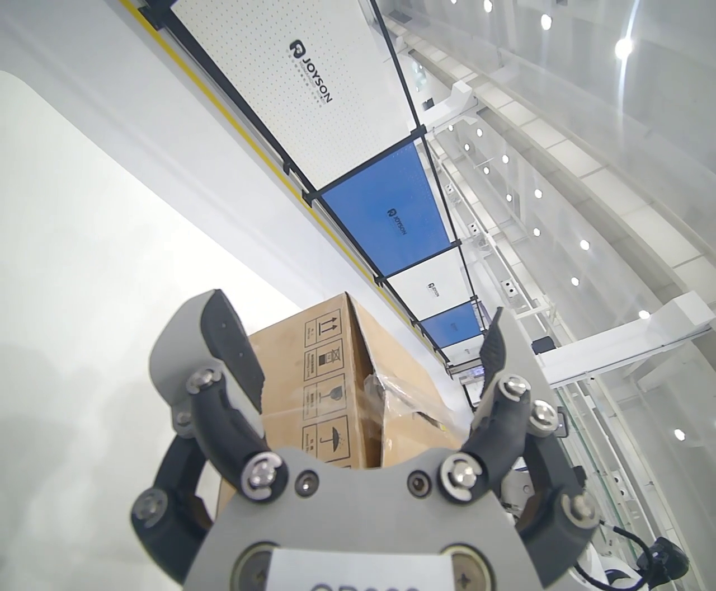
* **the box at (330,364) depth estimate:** 0.9 ft.
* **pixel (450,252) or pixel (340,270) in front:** Pixel (340,270).
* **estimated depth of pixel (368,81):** 5.9 ft.
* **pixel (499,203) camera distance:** 30.3 ft.
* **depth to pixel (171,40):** 4.8 ft.
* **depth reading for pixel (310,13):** 4.8 ft.
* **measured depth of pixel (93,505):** 0.5 ft.
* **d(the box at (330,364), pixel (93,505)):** 0.7 ft.
